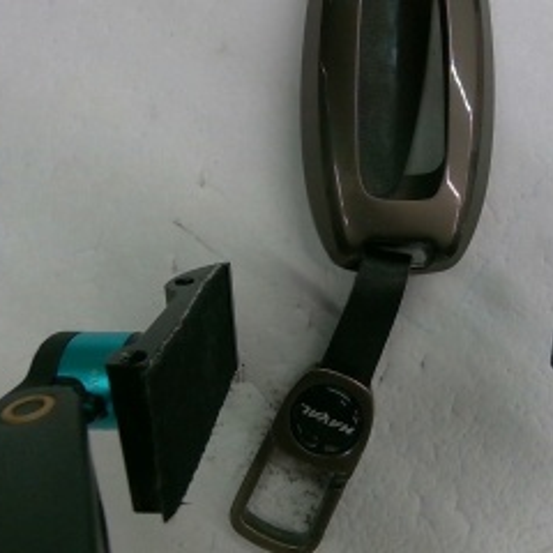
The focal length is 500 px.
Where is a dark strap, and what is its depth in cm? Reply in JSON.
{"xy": [362, 332], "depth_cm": 10.8}
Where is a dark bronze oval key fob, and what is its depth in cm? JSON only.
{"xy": [395, 54], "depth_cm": 10.6}
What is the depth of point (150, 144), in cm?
11.9
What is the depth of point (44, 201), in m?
0.12
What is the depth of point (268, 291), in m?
0.12
